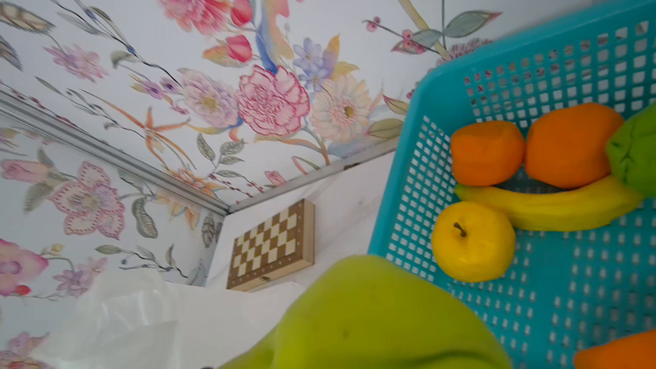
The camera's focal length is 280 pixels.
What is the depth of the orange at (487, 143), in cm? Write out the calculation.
Physical span ~ 6.7 cm
Edges: (486, 121), (490, 185)
Span in pixels = sqrt((490 - 486)**2 + (185 - 121)**2) = 64 px
Distance = focal length * physical span / span in pixels = 280 * 6.7 / 64 = 29.3 cm
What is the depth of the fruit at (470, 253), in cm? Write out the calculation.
Physical span ~ 7.2 cm
Edges: (462, 281), (484, 205)
Span in pixels = sqrt((484 - 462)**2 + (281 - 205)**2) = 79 px
Distance = focal length * physical span / span in pixels = 280 * 7.2 / 79 = 25.5 cm
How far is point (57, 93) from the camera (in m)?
0.556
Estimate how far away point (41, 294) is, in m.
0.589
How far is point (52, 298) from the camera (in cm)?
59.9
